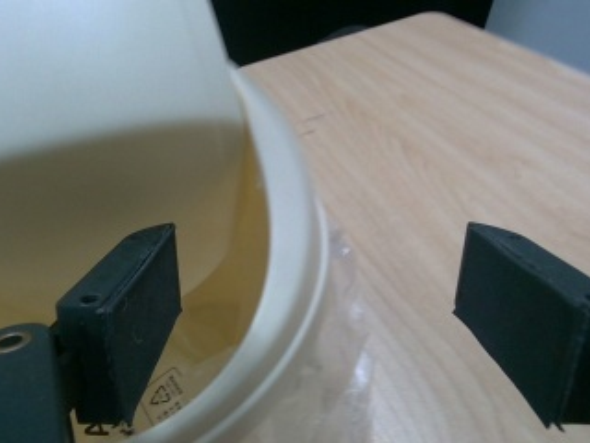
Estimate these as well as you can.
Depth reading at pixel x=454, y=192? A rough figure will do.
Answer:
About 32 cm
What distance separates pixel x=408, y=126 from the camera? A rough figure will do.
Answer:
About 39 cm
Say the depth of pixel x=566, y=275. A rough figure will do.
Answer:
About 7 cm
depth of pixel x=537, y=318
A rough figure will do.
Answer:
About 7 cm
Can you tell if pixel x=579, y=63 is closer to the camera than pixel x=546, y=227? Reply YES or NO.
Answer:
NO
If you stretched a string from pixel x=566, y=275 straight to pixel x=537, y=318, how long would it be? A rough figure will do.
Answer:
About 1 cm
